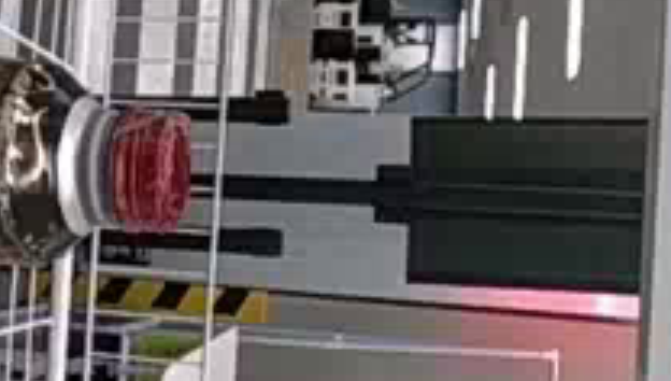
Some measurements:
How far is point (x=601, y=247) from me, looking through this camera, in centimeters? Approx. 140.7 cm.
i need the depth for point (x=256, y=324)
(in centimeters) Approx. 202.3 cm.
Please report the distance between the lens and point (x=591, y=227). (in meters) Approx. 1.408 m.
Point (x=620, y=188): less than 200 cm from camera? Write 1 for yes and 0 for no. 1
